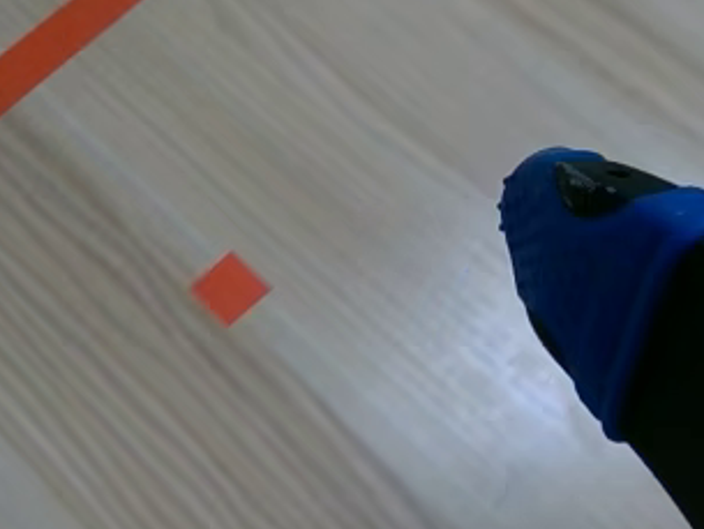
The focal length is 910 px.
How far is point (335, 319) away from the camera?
309 mm

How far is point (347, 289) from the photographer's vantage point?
312 millimetres

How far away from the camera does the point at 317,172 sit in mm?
324

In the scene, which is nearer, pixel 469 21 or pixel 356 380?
pixel 356 380

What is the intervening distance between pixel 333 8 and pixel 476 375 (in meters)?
0.148

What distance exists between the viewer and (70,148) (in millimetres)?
315

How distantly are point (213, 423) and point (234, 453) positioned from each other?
11mm

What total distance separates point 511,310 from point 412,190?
53mm

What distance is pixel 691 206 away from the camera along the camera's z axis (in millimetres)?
93

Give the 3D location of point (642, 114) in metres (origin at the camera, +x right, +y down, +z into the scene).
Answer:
(0.107, -0.056, 0.347)

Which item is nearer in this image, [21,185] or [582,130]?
[21,185]

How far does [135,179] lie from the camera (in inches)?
12.40

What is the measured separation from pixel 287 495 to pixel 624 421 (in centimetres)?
20.0

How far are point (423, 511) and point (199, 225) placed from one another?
11.7 centimetres

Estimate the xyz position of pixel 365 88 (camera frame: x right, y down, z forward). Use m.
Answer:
(0.005, -0.066, 0.337)

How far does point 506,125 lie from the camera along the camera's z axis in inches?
13.34

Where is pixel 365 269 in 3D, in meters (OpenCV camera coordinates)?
(0.004, 0.001, 0.315)

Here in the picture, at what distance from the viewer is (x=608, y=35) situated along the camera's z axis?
356 millimetres

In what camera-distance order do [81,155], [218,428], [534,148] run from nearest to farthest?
[218,428] < [81,155] < [534,148]

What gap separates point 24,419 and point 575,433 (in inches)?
6.94

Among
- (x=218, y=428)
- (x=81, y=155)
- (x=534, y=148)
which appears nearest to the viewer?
(x=218, y=428)

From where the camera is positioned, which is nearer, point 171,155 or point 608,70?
point 171,155

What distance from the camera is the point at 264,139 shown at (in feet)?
1.068
